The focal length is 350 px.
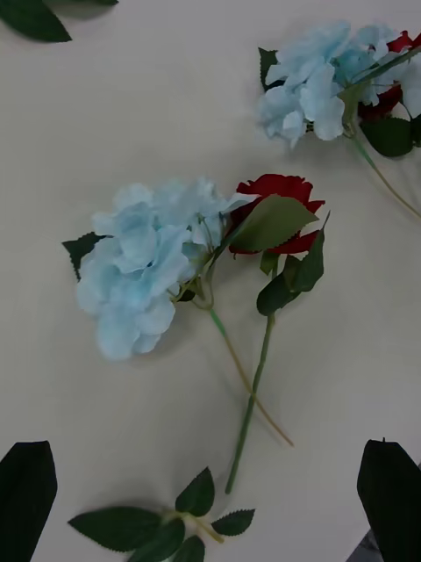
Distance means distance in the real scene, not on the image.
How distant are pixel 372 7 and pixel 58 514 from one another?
664 mm

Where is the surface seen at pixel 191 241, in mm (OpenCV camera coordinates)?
(-13, -31, 274)

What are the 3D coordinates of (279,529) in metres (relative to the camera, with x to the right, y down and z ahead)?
(0.073, 0.256, 0.351)

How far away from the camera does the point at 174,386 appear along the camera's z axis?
32.2 centimetres

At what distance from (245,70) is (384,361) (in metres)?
0.371

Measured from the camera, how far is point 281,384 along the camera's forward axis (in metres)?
0.362

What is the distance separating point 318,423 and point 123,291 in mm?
264

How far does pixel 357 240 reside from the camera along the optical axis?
0.409 metres

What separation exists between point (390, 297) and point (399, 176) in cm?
15.8

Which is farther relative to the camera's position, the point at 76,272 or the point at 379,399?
the point at 379,399

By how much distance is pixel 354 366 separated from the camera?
39.6 cm

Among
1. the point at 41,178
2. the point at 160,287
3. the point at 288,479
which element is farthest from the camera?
the point at 288,479

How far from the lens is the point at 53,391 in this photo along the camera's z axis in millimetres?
286

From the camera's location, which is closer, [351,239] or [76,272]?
[76,272]

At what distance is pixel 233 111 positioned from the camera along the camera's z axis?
14.24 inches

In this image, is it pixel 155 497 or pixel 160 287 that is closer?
pixel 160 287

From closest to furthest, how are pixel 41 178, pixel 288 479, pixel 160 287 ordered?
pixel 160 287, pixel 41 178, pixel 288 479

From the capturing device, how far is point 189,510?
31.0cm

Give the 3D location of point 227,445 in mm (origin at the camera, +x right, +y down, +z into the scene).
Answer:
(19, 162, 337)

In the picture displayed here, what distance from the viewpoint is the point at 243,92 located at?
1.205ft

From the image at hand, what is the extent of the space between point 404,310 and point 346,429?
0.541 feet

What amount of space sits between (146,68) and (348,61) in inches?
7.78

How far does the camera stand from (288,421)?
1.188ft
